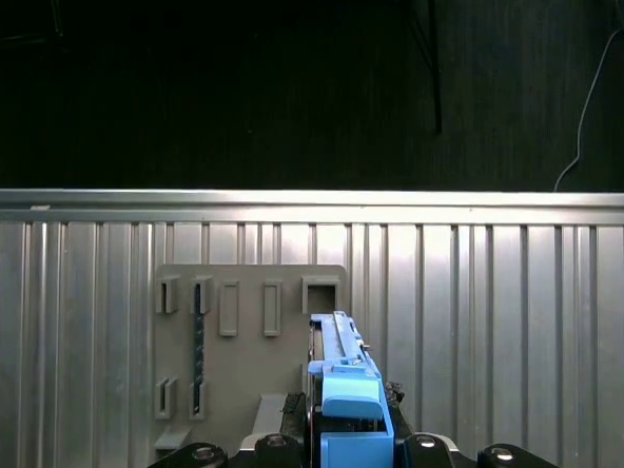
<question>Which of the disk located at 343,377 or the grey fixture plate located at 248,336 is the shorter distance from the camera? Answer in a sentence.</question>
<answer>The disk is nearer the lens.</answer>
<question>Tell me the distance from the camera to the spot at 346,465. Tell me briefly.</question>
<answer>Roughly 11.6 centimeters.</answer>
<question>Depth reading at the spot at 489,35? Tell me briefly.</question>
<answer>Estimated at 123.1 centimeters.</answer>
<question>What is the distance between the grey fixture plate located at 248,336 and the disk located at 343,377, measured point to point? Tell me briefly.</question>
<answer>approx 32.9 centimeters</answer>
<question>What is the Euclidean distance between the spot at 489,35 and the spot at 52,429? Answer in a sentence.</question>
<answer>It's about 138.7 centimeters.</answer>
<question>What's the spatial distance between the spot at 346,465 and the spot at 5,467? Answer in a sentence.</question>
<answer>The distance is about 52.2 centimeters.</answer>
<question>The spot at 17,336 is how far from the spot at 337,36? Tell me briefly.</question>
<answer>About 111.8 centimeters apart.</answer>
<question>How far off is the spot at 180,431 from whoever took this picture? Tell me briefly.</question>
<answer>Roughly 43.9 centimeters.</answer>
